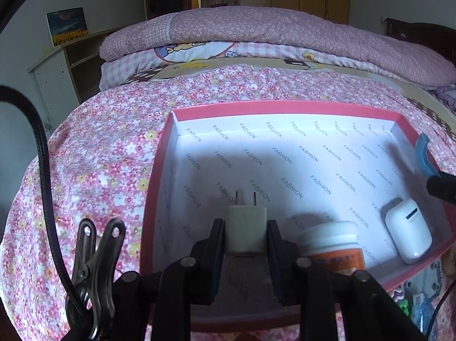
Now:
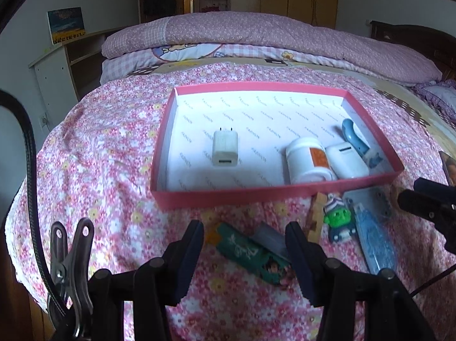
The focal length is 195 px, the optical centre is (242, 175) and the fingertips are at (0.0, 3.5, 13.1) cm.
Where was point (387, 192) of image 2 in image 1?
[440, 257]
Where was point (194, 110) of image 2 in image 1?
[203, 145]
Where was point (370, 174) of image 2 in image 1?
[431, 245]
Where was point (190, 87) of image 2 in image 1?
[194, 109]
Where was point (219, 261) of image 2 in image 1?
out of view
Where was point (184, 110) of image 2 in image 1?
[188, 144]
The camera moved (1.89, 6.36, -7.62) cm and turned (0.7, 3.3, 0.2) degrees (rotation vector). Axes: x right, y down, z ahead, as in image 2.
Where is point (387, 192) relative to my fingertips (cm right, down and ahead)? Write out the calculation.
In image 1: (440, 257)
Lens distortion: too large to triangulate
Depth by eye ≈ 19.6 cm
Right of the camera ≈ 18.3 cm
Down from the camera ≈ 2.2 cm
Offset = (right, down, depth) − fingertips = (18.3, 2.2, 19.6) − (0.0, 3.5, 13.1) = (18.3, -1.3, 6.5) cm
Between the fingers? no
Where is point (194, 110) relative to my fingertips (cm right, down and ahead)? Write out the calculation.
In image 1: (203, 145)
Lens distortion: too large to triangulate
Depth by eye ≈ 25.6 cm
Right of the camera ≈ -6.7 cm
Down from the camera ≈ -9.0 cm
Offset = (right, down, depth) − fingertips = (-6.7, -9.0, 25.6) − (0.0, 3.5, 13.1) = (-6.7, -12.5, 12.5) cm
Between the fingers? no
